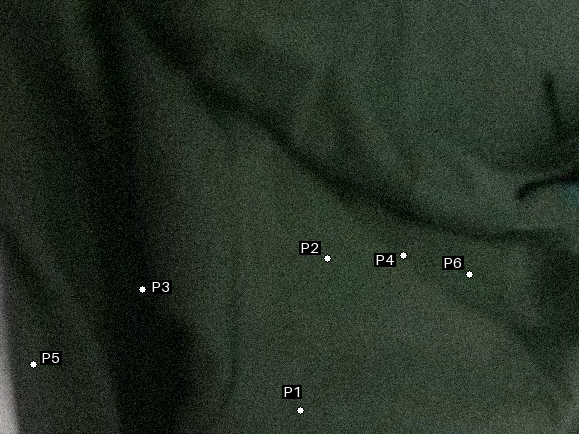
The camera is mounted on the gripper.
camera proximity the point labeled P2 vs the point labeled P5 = The point labeled P5
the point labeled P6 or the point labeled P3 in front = The point labeled P3
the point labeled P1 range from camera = 29.1 centimeters
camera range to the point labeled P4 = 36.9 centimeters
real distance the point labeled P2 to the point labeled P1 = 6.3 centimeters
